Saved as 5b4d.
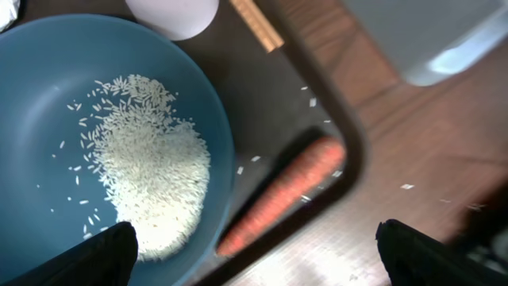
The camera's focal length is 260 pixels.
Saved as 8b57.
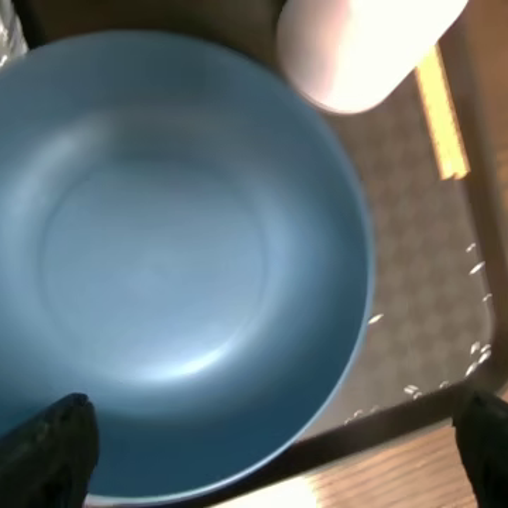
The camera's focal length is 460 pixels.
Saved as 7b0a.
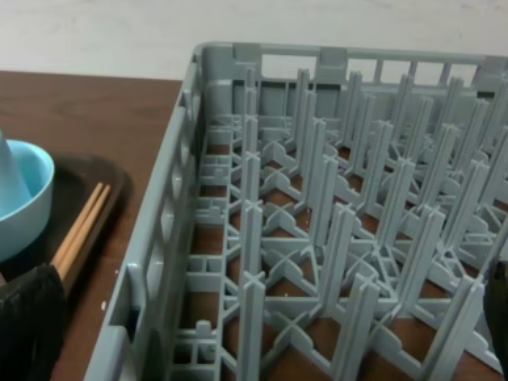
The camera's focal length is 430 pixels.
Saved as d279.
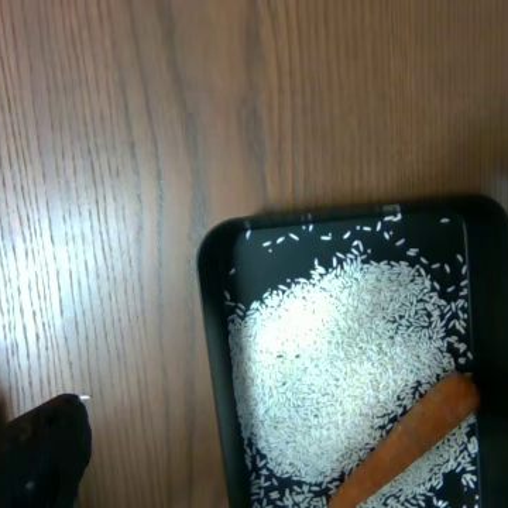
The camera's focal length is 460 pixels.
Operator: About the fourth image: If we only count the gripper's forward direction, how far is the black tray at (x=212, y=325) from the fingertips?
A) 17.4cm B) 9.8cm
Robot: A
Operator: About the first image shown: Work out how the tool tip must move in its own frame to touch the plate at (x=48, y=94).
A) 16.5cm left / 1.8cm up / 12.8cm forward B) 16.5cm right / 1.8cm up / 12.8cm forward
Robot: A
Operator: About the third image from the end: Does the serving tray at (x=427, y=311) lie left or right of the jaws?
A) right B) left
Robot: A
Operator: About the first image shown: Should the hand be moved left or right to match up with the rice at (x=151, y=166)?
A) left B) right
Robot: A
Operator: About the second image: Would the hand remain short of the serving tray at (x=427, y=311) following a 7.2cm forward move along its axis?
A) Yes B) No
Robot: A
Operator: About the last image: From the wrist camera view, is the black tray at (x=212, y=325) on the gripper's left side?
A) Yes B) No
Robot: A
